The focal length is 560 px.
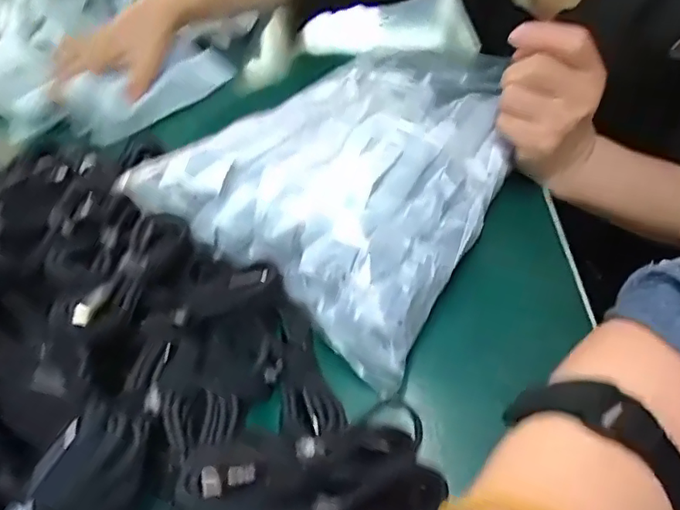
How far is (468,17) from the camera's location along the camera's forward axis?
0.587 meters

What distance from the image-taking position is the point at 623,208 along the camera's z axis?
1.437 ft

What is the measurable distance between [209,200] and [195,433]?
14.7cm

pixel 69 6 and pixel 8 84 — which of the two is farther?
pixel 69 6

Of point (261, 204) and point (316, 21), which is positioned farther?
point (316, 21)

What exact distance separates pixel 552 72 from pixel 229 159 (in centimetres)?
22.0

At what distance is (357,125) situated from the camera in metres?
0.375

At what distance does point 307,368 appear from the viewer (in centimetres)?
31.9

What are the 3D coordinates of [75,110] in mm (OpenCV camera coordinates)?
(-255, -140, 541)

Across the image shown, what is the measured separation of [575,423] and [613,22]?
390 mm

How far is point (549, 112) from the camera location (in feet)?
1.247

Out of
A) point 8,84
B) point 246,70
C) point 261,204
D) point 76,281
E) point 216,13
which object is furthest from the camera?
point 246,70

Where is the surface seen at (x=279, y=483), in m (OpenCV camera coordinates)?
(-0.026, 0.100, 0.245)

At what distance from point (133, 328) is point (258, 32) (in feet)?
1.656

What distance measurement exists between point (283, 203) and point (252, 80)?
0.480 meters

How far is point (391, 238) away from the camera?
0.321 metres

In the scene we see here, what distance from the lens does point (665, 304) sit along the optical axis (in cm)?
26.5

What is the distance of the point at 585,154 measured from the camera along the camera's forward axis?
43.2 cm

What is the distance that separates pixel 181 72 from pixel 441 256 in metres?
0.372

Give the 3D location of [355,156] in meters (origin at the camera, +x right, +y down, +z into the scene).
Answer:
(0.010, -0.063, 0.358)

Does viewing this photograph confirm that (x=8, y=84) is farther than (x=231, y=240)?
Yes

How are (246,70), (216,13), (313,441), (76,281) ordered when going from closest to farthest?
(313,441)
(76,281)
(216,13)
(246,70)

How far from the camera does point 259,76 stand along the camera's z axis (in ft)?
2.487
